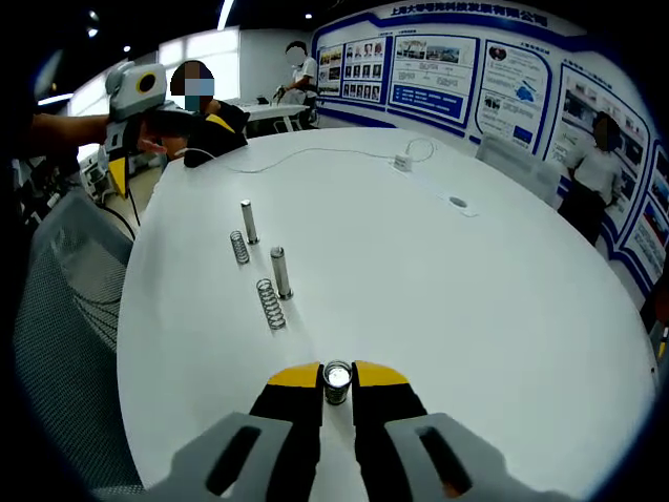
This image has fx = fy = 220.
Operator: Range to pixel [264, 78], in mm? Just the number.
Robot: 3168
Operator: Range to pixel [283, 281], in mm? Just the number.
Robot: 194
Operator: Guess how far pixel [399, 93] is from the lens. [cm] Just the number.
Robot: 214.7
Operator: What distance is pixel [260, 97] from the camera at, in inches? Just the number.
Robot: 100.8
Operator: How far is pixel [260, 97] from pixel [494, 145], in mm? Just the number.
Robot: 3132
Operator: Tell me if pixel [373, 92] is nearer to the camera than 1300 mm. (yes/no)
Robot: No.
